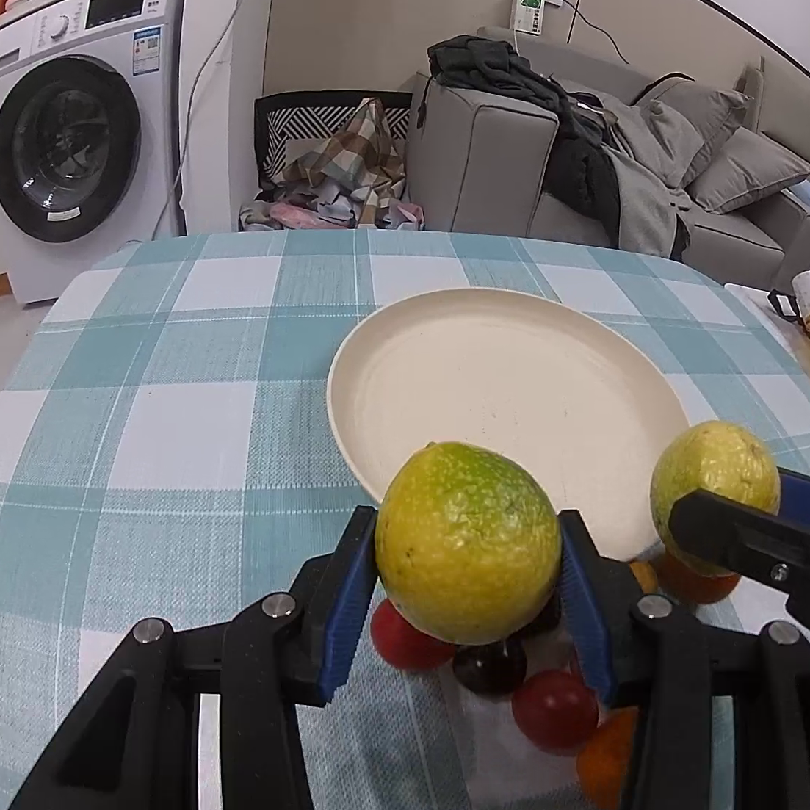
Is the green-yellow speckled fruit at 468,532 small enough across to fit a 10 centimeters opening? Answer yes or no.

yes

Could you estimate how far the cream plate is from the camera?

Looks like 27.1 centimeters.

Find the distance between the dark fruit at 488,668 and the camera.

Estimated at 13.6 centimeters.

How far does the red tomato at 554,708 lie from the point of view of this shot?

12.2 centimeters.

Camera-to-green-yellow speckled fruit at 468,532 range?

9.4 centimeters from the camera.

